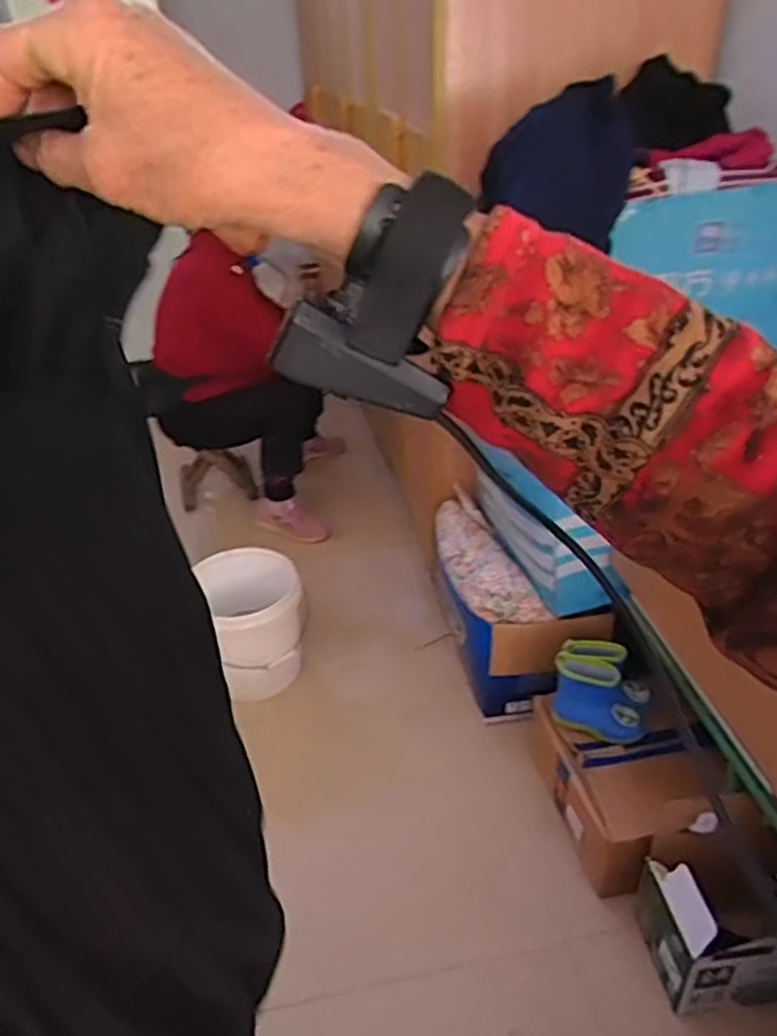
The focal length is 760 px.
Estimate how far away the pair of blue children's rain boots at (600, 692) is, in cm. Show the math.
Edges: (606, 641), (607, 743)
True size ≈ 18.5 cm
Size in pixels = √((607 − 606)² + (743 − 641)²) = 102 px
Distance from the camera = focal length × true size ÷ size in pixels = 760 × 18.5 ÷ 102 = 137.8 cm
